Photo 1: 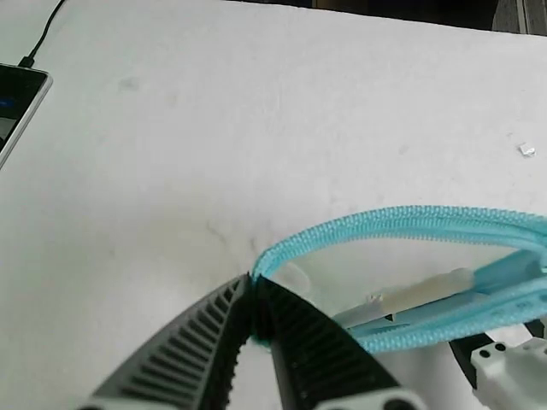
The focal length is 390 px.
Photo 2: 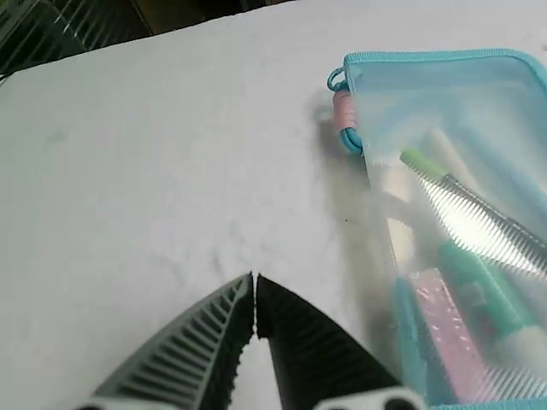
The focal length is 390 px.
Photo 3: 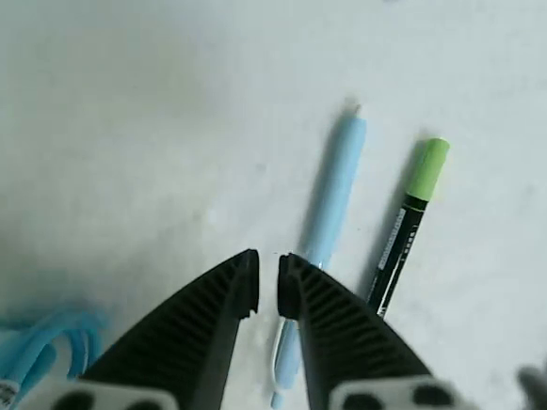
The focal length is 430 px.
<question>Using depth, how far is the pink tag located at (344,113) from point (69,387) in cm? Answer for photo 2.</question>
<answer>21.9</answer>
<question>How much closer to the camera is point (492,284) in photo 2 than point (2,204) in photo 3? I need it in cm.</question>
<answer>2.9</answer>
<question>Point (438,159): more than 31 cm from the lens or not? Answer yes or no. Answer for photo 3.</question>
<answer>No</answer>
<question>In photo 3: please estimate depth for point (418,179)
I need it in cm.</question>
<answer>19.1</answer>
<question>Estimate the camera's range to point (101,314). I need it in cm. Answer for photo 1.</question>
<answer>31.3</answer>
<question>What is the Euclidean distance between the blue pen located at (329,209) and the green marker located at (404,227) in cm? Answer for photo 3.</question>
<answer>3.5</answer>
